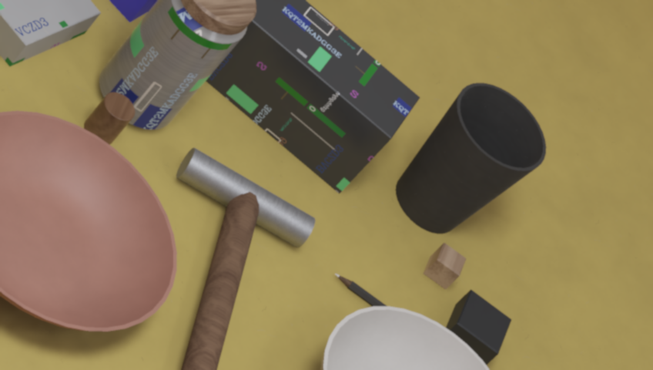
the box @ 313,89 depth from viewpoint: 2.1 m
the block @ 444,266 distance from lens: 2.1 m
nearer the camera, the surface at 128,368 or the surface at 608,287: the surface at 128,368
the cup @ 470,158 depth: 2.1 m
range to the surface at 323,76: 2.1 m
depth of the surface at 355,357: 2.0 m
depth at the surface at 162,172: 2.0 m
